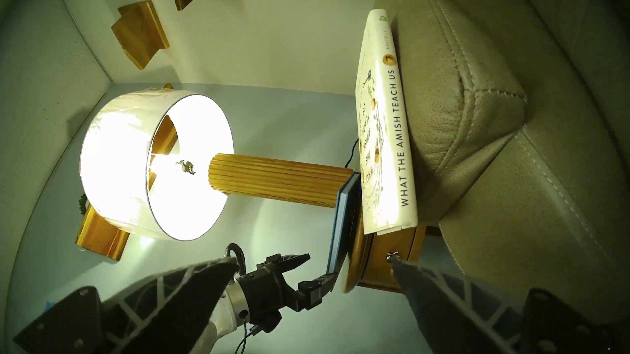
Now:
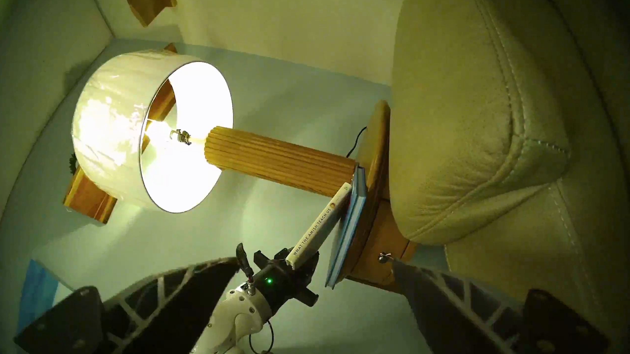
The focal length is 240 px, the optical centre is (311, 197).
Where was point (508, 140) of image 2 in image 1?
[460, 96]
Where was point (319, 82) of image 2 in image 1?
[312, 104]
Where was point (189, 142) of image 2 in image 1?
[193, 171]
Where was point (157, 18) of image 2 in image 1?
[152, 61]
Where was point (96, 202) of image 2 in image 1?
[108, 239]
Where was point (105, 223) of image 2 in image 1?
[118, 260]
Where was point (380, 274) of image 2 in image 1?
[391, 275]
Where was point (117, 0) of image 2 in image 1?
[110, 46]
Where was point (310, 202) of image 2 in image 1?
[316, 216]
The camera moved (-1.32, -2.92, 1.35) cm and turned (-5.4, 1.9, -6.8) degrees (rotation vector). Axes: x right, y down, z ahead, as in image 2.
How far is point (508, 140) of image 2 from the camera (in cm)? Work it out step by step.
Match in image 1: (460, 96)
Lens distortion: too large to triangulate
Depth ≈ 10.8 cm
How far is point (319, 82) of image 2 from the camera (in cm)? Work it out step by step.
Match in image 1: (312, 104)
Lens distortion: small
Corrected for the turn = (312, 104) rotated by (5.4, -1.9, 6.8) degrees = (317, 77)
Parallax in y = 77 - 82 = -5 px, too small to triangulate
Depth ≈ 128.4 cm
